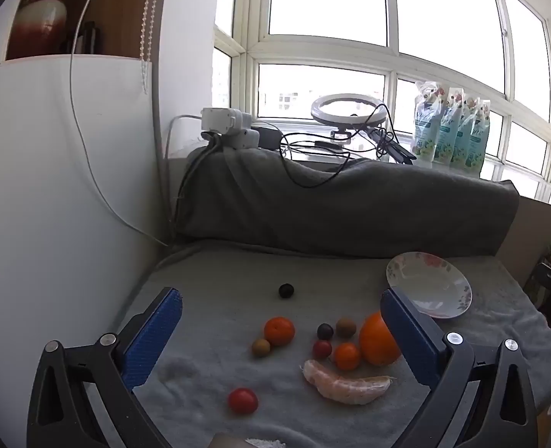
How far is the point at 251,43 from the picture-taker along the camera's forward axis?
873 mm

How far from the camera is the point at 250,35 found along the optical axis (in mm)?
851

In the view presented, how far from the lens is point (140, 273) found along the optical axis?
1.250ft

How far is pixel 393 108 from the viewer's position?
38.47 inches

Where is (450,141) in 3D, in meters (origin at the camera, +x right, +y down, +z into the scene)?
(0.479, -0.225, 0.485)

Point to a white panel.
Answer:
(56,195)

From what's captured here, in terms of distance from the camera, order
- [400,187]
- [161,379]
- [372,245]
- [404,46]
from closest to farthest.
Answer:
[161,379] → [400,187] → [372,245] → [404,46]

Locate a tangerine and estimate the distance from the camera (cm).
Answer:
(279, 330), 28.6 cm

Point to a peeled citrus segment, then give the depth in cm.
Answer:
(346, 384), 21.1 cm

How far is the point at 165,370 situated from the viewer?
0.235 m

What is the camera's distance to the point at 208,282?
1.295 ft

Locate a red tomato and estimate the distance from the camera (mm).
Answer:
[242,401], 197 mm

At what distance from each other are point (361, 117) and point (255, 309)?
0.556 metres

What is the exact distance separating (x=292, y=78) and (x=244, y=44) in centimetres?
29.3

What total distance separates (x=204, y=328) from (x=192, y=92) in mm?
528

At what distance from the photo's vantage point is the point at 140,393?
0.646 ft

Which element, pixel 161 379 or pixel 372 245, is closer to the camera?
pixel 161 379

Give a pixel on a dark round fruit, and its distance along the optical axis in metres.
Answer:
(286,290), 0.366 metres

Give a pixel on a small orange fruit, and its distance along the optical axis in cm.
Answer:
[346,355], 24.6 cm

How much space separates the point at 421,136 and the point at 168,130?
0.619 metres

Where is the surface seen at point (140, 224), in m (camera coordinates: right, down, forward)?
(-0.250, 0.001, 0.385)

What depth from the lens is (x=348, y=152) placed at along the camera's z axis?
1.386 ft
